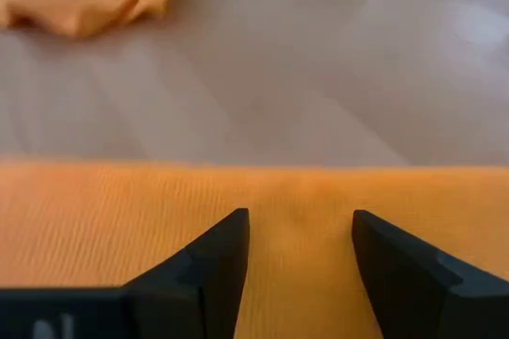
Input: Should you shift left or right to be lined up with the orange cloth located at (82, 224)?
Output: Left, that's it.
